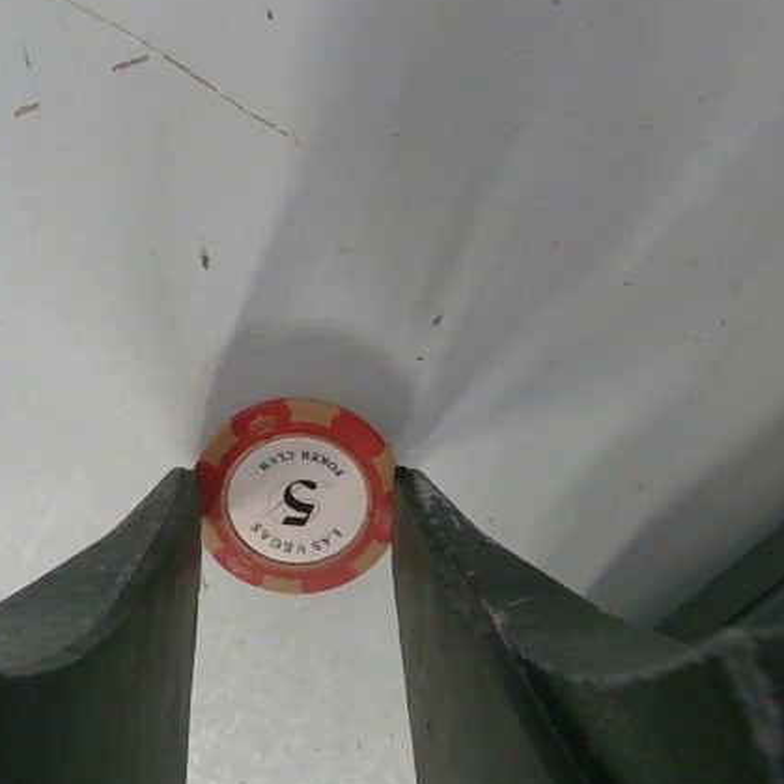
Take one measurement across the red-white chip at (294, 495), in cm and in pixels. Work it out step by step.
Real size ≈ 3.9 cm
Edge pixels: (289, 592), (299, 400)
Size in the image = √((299 - 289)² + (592 - 400)²) = 192 px
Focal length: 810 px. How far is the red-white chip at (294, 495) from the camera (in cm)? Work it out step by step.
Distance from the camera = focal length · real size / size in the image = 810 · 3.9 / 192 = 16.5 cm
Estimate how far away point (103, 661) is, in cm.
6.8
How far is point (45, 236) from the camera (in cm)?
14.1
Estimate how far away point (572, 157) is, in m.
0.14
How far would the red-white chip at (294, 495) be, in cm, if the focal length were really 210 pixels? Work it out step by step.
Distance from the camera = focal length · real size / size in the image = 210 · 3.9 / 192 = 4.3 cm
